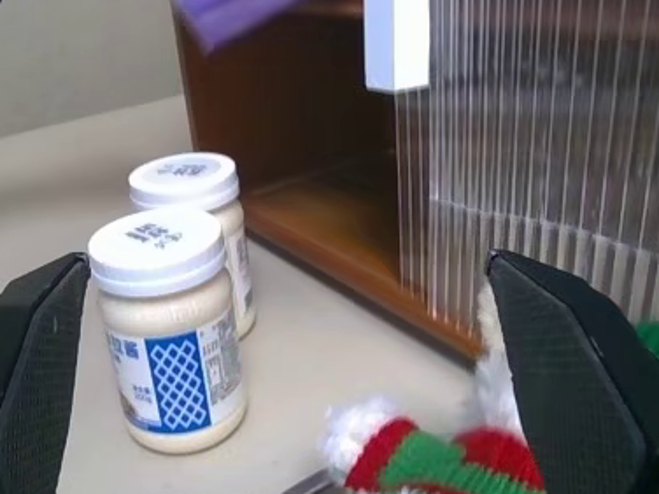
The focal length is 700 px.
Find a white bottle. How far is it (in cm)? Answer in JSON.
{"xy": [158, 261], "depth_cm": 27.1}
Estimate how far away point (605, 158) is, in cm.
23.7
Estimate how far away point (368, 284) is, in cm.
37.2
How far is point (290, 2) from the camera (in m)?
0.361
